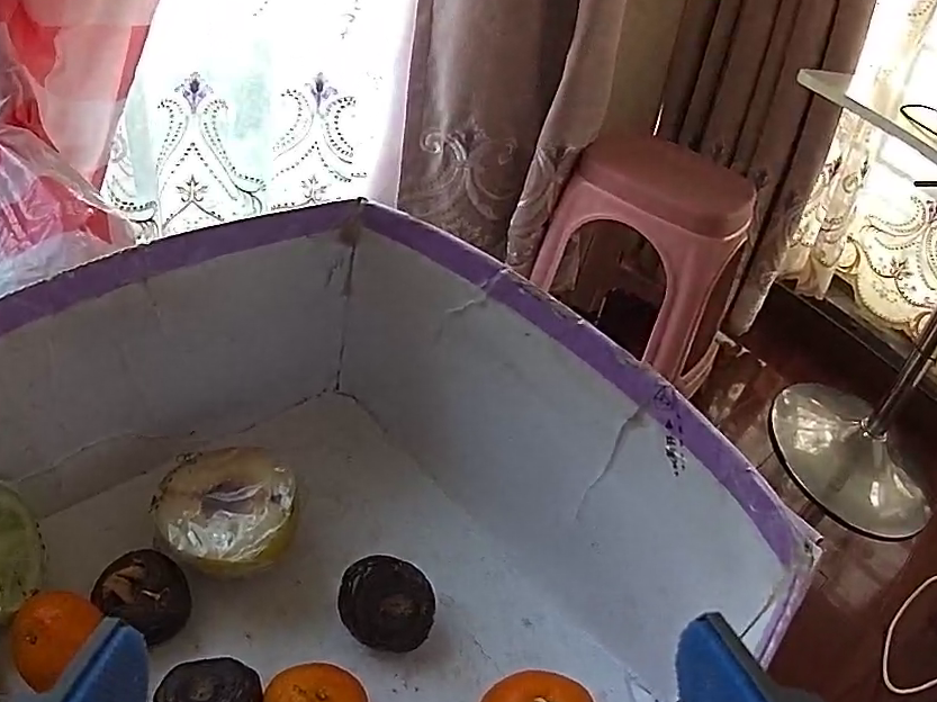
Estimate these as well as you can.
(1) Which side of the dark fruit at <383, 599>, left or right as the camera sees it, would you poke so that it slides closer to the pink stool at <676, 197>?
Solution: Left.
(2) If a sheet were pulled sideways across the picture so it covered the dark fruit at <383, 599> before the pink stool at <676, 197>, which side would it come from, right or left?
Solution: Left.
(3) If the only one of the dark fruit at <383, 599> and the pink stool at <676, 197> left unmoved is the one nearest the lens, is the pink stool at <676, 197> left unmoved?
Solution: No.
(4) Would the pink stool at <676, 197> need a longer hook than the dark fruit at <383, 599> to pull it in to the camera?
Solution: Yes.
